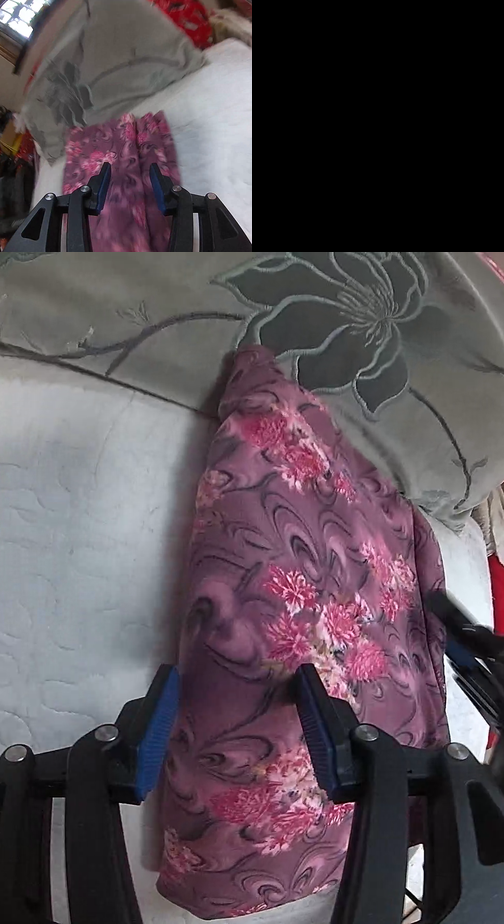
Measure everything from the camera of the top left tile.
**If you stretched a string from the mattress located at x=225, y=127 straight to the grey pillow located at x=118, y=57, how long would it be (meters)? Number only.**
0.196

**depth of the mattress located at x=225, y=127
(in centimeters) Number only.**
11.6

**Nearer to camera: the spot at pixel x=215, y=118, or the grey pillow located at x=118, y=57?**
spot at pixel x=215, y=118

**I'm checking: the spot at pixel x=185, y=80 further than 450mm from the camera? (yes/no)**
No.

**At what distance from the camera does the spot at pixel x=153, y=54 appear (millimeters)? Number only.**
175

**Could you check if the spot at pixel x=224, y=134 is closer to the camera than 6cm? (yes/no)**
No.

